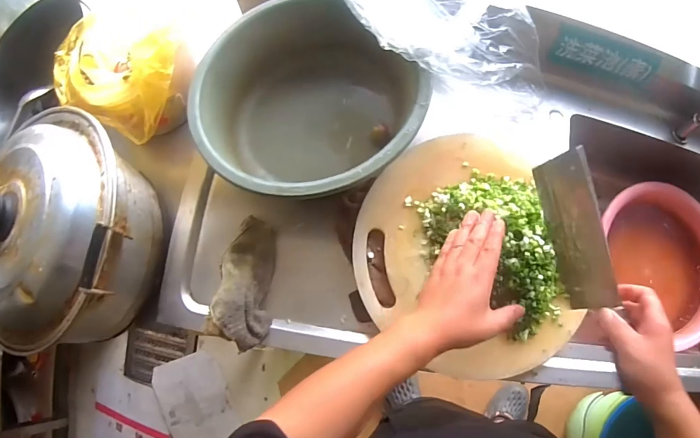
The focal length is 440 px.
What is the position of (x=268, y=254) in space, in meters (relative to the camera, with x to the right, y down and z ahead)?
(-0.121, 0.049, 0.633)

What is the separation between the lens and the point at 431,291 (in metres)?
0.47

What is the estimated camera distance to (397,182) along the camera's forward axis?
0.63 m

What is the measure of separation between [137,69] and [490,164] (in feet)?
1.79

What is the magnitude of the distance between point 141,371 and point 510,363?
1.32m

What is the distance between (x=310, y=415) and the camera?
0.35 metres

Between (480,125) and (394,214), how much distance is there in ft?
0.73

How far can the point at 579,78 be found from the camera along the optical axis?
2.215ft

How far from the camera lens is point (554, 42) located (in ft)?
2.08

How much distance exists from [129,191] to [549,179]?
572mm

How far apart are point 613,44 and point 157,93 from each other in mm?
723

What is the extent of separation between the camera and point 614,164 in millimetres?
1700

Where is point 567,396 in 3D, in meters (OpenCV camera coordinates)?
(0.726, 0.605, 1.260)

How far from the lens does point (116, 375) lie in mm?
1406

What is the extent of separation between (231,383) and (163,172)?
0.84 meters

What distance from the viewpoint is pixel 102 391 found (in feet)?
4.57

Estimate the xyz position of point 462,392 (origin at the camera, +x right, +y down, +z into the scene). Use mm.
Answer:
(340, 540, 1245)

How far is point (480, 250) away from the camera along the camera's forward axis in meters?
0.47
